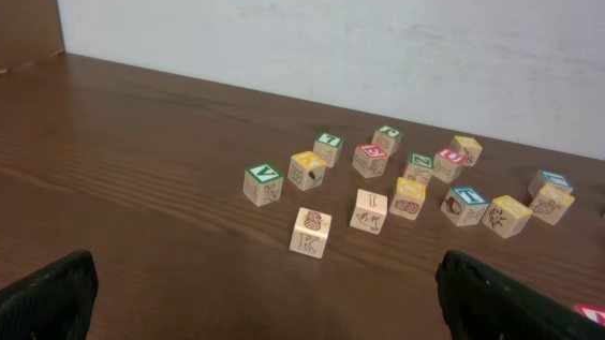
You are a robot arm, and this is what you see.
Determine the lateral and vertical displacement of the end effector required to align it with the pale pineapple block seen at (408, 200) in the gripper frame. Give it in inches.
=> Move 6.0 in right and 5.5 in down.
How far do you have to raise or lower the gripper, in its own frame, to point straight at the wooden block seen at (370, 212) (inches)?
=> The gripper should go 5.3 in down.
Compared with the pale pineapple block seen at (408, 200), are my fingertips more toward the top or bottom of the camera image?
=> The fingertips are nearer the bottom of the camera image than the pale pineapple block seen at (408, 200).
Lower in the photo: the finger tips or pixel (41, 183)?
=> In the photo, the finger tips appear lower than pixel (41, 183).
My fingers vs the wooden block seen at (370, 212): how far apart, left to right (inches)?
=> Just about 4.1 in right.
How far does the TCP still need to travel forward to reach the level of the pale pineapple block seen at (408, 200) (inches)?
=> Roughly 9.2 in.
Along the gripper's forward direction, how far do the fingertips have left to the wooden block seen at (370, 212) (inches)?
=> 8.1 in from the fingertips.
